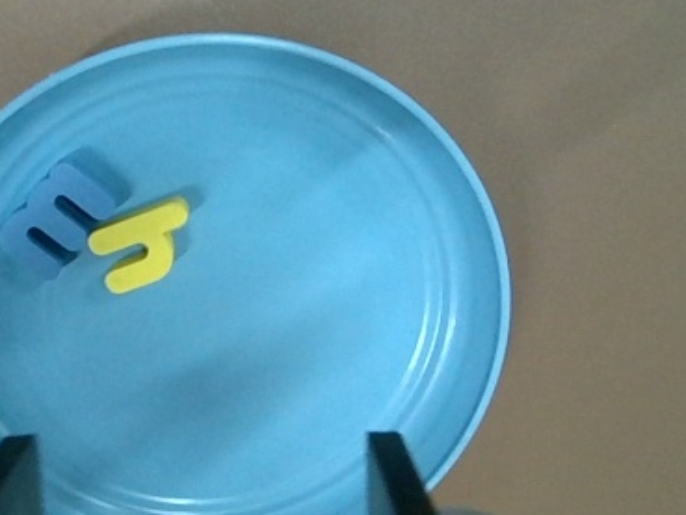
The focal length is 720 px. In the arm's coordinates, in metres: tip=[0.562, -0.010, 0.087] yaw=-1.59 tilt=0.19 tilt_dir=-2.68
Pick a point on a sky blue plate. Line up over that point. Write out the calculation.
Sky blue plate: pixel (331, 307)
Where the gripper would land: (194, 298)
Offset right in the picture ≈ 0.047 m
Offset up in the picture ≈ -0.006 m
Picture right, in the arm's axes = (cos(yaw), sin(yaw)) = (cos(-1.59), sin(-1.59)) = (-0.019, -1.000)
Picture up, in the arm's axes = (-sin(yaw), cos(yaw)) = (1.000, -0.019)
Move = offset right × picture right + offset up × picture up = 0.047 × (-0.019, -1.000) + (-0.006) × (1.000, -0.019) = (-0.007, -0.047) m
New position = tip + move = (0.562, -0.010) + (-0.007, -0.047) = (0.555, -0.057) m
Length of the move = √((-0.007)² + (-0.047)²) = 0.048 m
Lined up before the move (within 0.02 m)? 0.048 ≥ 0.02, so no
